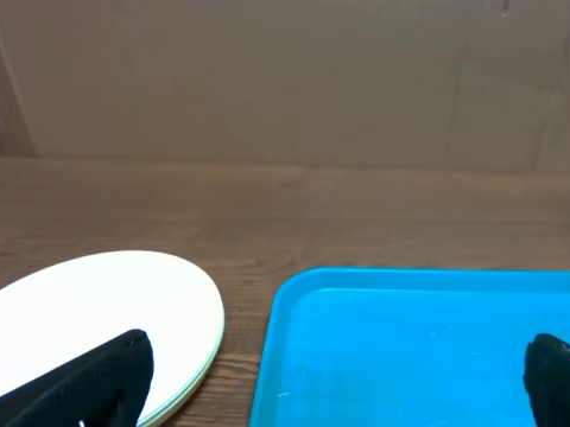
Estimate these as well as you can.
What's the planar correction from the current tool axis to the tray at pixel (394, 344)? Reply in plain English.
The alignment correction needed for the tray at pixel (394, 344) in the end effector's frame is 44 millimeters to the right and 155 millimeters down.
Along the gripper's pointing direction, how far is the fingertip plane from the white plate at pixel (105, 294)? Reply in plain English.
It's 197 millimeters.
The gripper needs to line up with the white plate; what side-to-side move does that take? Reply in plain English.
That's 205 millimeters to the left.
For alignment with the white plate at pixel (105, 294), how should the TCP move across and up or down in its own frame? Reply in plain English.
Go 205 millimeters to the left and 137 millimeters down.
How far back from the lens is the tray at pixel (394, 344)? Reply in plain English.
About 306 millimeters from the camera.
